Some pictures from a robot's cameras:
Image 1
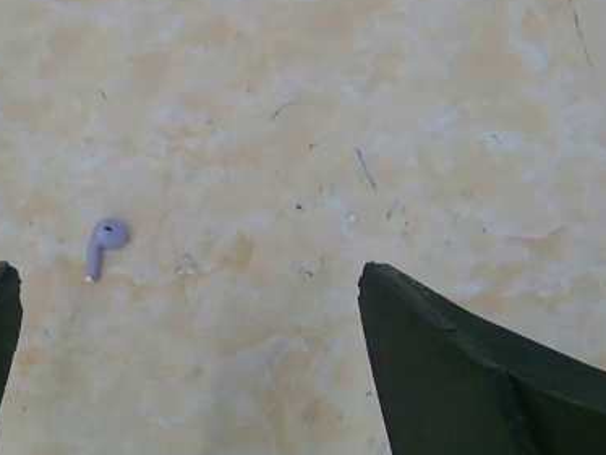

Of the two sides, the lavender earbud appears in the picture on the left.
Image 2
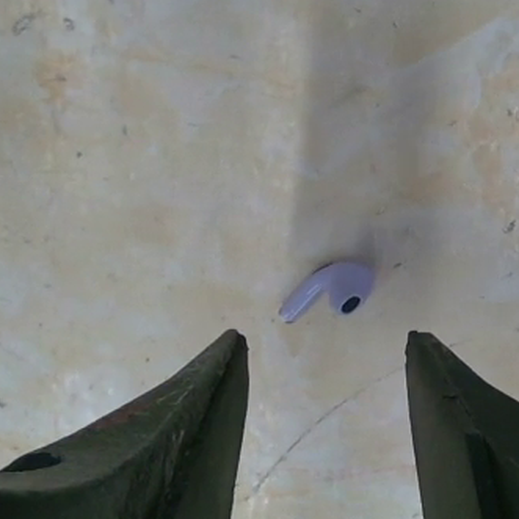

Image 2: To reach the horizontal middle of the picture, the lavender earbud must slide left.
